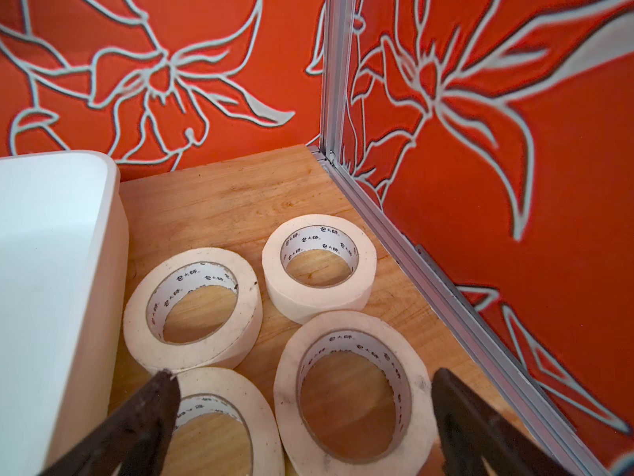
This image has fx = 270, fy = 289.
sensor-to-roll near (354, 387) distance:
22.8 centimeters
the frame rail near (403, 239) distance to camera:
39.8 centimeters
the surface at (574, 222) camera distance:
21.6 centimeters
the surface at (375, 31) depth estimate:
36.6 centimeters
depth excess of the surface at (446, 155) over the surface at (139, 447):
23.1 centimeters
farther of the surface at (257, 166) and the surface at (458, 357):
The surface at (257, 166)
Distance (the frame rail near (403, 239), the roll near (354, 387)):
22.6 centimeters
